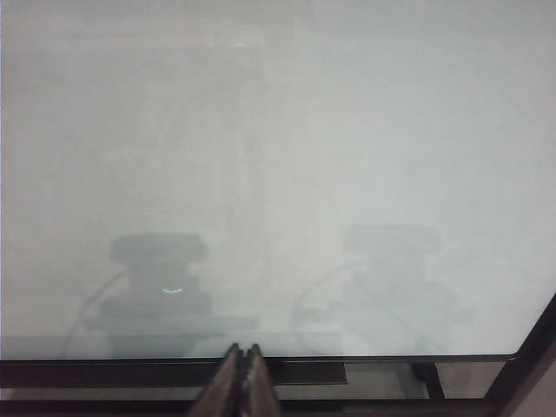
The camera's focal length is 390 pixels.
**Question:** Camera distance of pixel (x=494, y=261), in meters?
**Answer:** Roughly 0.383 meters from the viewpoint.

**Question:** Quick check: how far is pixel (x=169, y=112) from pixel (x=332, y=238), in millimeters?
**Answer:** They're about 177 millimeters apart.

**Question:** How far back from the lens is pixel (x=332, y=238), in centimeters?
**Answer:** Pixel (x=332, y=238) sits about 36.2 centimeters away.

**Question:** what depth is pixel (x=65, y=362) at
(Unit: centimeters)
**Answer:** Roughly 46.8 centimeters.

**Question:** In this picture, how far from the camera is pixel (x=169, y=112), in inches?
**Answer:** Around 11.2 inches.

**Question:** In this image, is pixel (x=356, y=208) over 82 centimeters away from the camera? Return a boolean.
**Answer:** false

